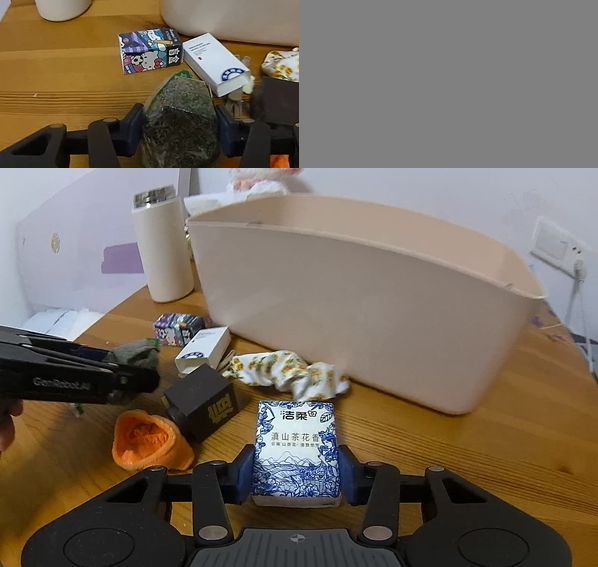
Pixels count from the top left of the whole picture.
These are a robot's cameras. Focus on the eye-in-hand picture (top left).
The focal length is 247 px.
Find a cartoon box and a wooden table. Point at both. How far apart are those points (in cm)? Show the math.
Cartoon box: at (150, 50), depth ≈ 19.0 cm
Wooden table: at (54, 73), depth ≈ 18.6 cm
Offset across the image ≈ 8.4 cm
Depth offset = 19.0 − 18.6 = 0.4 cm
Total distance = √(offset across the image² + depth offset²) = √(8.4² + 0.4²) = 8.4 cm
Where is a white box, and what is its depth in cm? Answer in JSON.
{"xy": [214, 63], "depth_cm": 18.5}
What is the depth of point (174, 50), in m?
0.198
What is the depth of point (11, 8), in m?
0.240
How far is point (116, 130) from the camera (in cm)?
10.0
